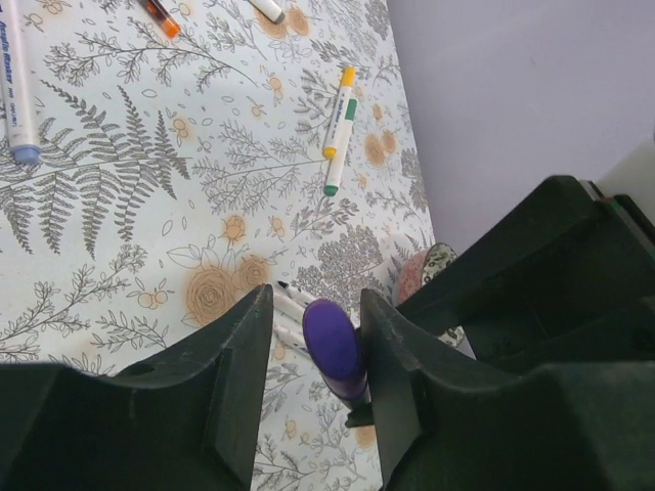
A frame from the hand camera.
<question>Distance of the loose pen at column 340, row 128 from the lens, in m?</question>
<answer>0.411 metres</answer>
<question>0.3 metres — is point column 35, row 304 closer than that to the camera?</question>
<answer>yes</answer>
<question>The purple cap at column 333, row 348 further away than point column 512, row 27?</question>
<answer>no</answer>
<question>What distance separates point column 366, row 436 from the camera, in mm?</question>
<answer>394 millimetres</answer>
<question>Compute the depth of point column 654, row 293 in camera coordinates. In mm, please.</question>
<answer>128 millimetres</answer>
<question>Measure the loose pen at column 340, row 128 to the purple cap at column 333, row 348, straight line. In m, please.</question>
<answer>0.330 metres</answer>
